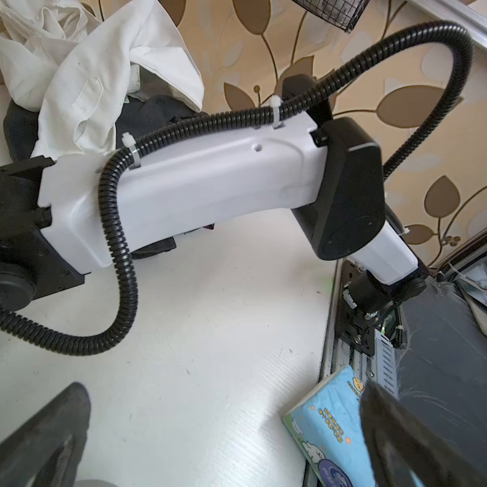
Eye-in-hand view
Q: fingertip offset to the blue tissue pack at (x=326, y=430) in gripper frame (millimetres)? 104 millimeters right, 195 millimeters down, 103 millimeters forward
